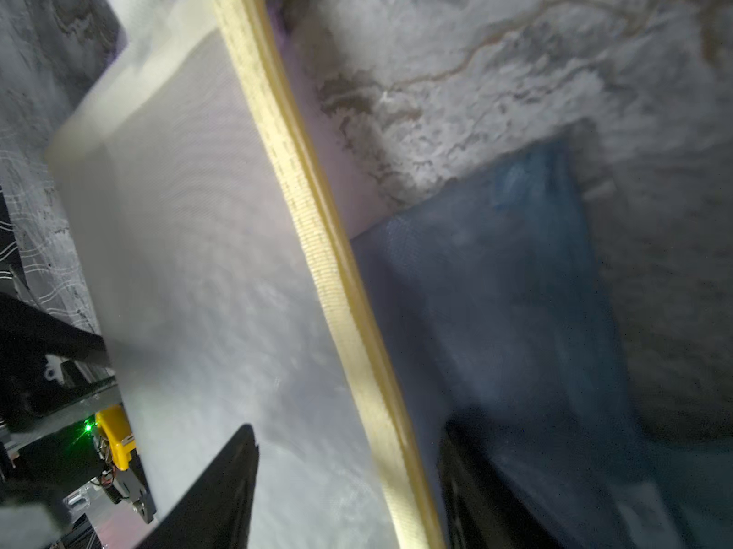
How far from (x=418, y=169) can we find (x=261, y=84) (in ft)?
0.141

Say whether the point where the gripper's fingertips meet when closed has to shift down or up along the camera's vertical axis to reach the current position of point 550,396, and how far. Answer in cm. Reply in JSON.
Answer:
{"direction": "up", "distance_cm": 2.2}

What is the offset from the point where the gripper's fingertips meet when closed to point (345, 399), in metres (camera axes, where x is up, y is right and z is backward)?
(0.011, -0.003, -0.005)

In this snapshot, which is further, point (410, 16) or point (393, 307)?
point (393, 307)

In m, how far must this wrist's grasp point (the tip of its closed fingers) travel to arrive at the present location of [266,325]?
0.046

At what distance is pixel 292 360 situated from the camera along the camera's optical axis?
4.21 inches

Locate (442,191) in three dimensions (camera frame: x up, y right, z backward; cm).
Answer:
(2.0, 1.9, -7.9)

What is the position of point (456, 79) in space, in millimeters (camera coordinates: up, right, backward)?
(42, 21, -72)

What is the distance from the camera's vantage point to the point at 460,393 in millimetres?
89

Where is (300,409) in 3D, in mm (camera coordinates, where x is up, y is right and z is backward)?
(-46, -25, -113)

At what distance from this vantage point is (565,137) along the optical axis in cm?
6.5

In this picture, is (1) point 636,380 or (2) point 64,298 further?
(2) point 64,298

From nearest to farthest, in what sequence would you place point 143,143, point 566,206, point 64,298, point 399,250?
point 566,206 < point 399,250 < point 143,143 < point 64,298

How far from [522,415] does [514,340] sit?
0.019 m

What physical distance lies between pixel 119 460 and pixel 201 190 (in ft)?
0.981

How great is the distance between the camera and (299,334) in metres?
0.102

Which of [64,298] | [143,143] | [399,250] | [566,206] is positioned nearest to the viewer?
[566,206]

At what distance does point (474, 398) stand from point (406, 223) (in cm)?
4.9

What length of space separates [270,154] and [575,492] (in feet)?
0.361

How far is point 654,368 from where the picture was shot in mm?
67

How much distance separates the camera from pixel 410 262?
0.088m

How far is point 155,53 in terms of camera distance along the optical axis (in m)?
0.092

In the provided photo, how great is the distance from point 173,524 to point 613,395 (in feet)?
0.316

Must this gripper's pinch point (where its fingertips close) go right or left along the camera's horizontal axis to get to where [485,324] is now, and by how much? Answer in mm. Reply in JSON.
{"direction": "right", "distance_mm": 35}

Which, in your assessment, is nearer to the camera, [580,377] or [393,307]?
[580,377]

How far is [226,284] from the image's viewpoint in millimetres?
108

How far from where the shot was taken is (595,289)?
0.068 m
